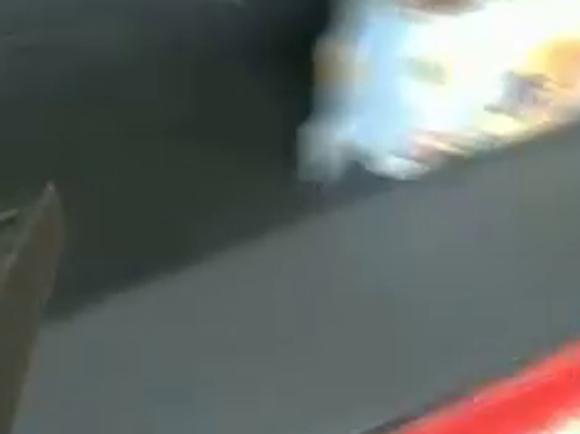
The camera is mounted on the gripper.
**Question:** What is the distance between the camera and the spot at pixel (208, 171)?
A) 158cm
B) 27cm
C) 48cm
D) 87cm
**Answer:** C) 48cm

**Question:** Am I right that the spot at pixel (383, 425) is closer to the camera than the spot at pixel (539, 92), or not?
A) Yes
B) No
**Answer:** A) Yes

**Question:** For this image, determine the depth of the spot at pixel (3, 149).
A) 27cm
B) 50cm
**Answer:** B) 50cm

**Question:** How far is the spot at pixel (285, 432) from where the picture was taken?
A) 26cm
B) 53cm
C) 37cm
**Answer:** C) 37cm

